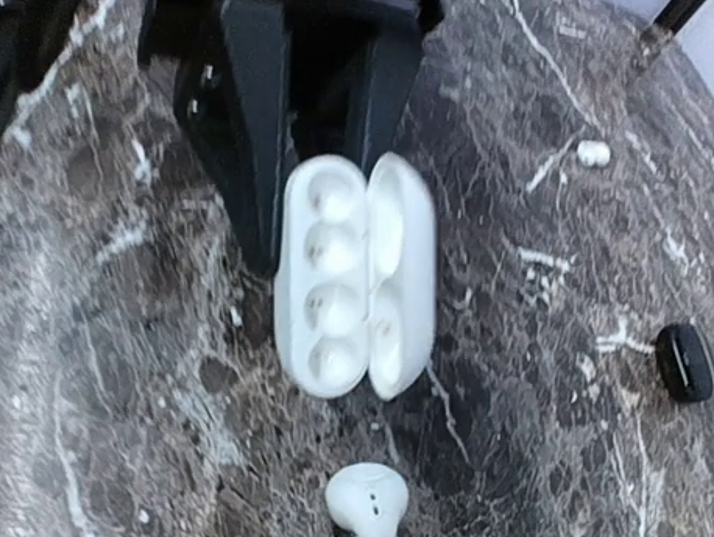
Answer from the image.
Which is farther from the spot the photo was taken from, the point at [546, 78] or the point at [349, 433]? The point at [546, 78]
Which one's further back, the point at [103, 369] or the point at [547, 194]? The point at [547, 194]
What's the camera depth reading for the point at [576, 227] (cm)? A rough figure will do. 34 cm
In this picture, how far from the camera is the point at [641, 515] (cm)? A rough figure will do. 24 cm
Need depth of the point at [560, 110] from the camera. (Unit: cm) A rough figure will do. 40 cm
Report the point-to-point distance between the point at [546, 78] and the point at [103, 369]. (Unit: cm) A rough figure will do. 40 cm
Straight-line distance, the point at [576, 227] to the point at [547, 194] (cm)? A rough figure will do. 3 cm
